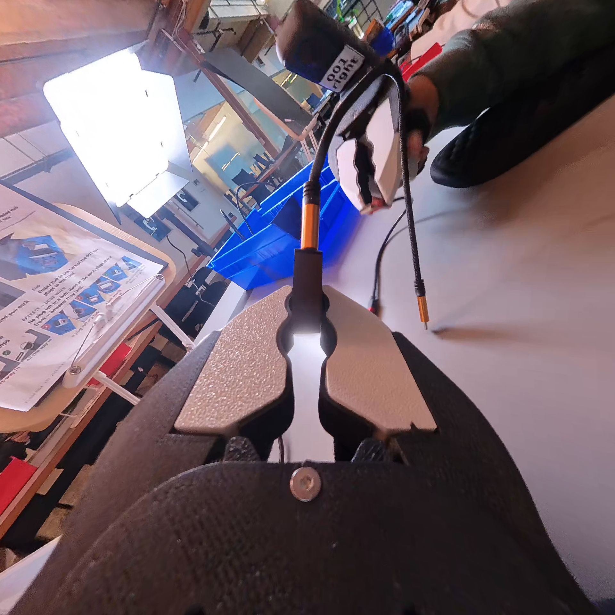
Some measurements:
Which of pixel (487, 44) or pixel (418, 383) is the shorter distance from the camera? Pixel (418, 383)
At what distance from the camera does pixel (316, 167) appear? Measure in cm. 10.9 centimetres
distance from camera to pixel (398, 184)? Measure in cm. 22.4 centimetres
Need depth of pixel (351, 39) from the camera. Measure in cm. 23.1 centimetres
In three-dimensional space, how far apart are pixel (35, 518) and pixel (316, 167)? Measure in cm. 184.9 centimetres
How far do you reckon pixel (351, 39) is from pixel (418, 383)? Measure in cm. 30.5 centimetres
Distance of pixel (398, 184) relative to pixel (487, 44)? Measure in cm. 19.3 centimetres
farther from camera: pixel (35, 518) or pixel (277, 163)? Pixel (277, 163)
